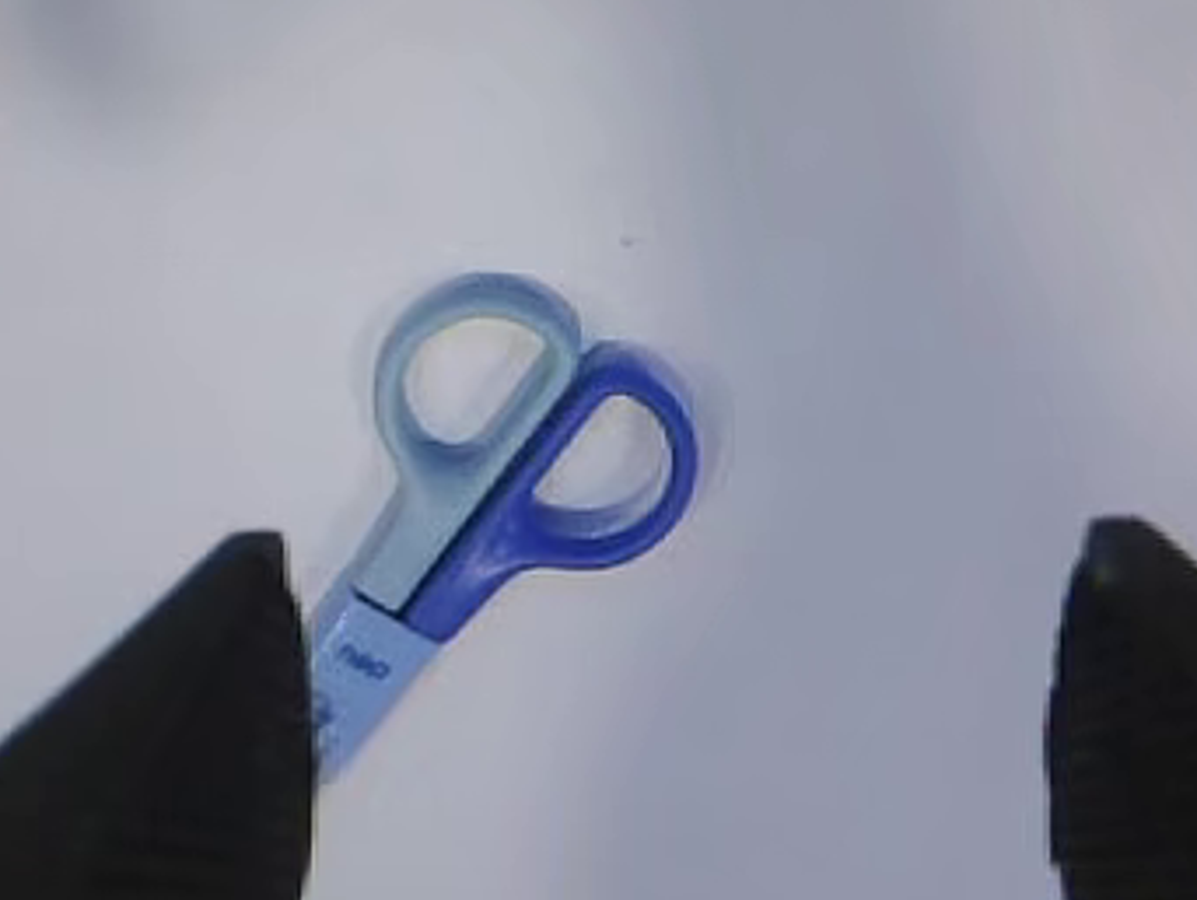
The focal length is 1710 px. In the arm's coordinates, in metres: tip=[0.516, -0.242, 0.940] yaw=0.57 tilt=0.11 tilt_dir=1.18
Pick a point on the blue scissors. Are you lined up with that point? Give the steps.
Blue scissors: pixel (491, 471)
Going straight down, the gripper lands at: (568, 40)
Error right in the image ~ -0.013 m
Error up in the image ~ -0.065 m
Image right, in the arm's axes = (cos(yaw), sin(yaw)) = (cos(0.57), sin(0.57)) = (0.842, 0.540)
Image up, in the arm's axes = (-sin(yaw), cos(yaw)) = (-0.540, 0.842)
Move = error right * image right + error up * image up = -0.013 * (0.842, 0.540) + (-0.065) * (-0.540, 0.842) = (0.024, -0.062) m
New position = tip + move = (0.516, -0.242) + (0.024, -0.062) = (0.540, -0.304) m
Length of the move = sqrt(0.024**2 + (-0.062)**2) = 0.066 m
Lined up (within 0.02 m)? 0.066 >= 0.02, so no
